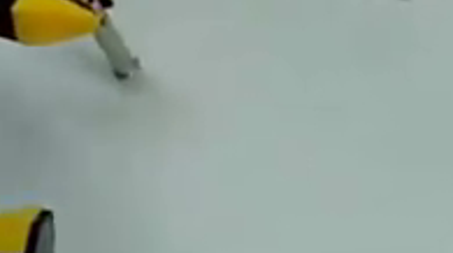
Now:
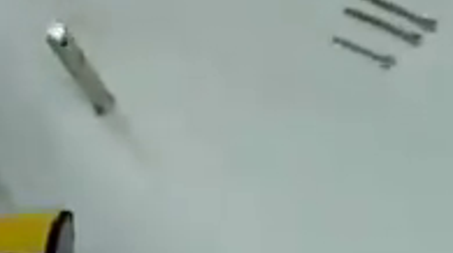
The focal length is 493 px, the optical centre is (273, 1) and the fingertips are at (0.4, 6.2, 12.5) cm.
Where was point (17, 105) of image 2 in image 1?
[38, 83]
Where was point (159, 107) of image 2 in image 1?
[186, 65]
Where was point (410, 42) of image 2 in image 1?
out of view
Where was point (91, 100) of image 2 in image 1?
[114, 68]
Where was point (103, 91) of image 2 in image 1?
[127, 56]
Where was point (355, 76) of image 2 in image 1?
[374, 12]
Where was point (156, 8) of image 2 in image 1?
out of view
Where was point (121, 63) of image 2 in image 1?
[145, 31]
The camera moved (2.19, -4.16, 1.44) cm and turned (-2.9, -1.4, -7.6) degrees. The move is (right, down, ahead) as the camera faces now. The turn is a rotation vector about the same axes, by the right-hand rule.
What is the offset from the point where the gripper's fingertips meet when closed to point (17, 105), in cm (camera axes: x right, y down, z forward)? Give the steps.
Same point in image 1: (38, 83)
Lens distortion: too large to triangulate
Estimated depth ≈ 29.6 cm
Right of the camera ≈ -17.3 cm
Down from the camera ≈ 7.0 cm
From the fingertips = (right, down, depth) - fingertips = (-17.3, 7.0, 29.6) - (0.4, 6.2, 12.5) = (-17.7, 0.8, 17.1) cm
Between the fingers? no
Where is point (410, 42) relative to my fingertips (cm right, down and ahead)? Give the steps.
Same point in image 1: out of view, so can't triangulate
Estimated depth ≈ 28.0 cm
Right of the camera = (x - centre x) × depth / focal length = (410 - 273) × 28.0 / 493 = 7.8 cm
Down from the camera = (y - centre y) × depth / focal length = (42 - 1) × 28.0 / 493 = 2.3 cm
From the fingertips = (right, down, depth) - fingertips = (7.8, 2.3, 28.0) - (0.4, 6.2, 12.5) = (7.4, -3.9, 15.5) cm
Between the fingers? no
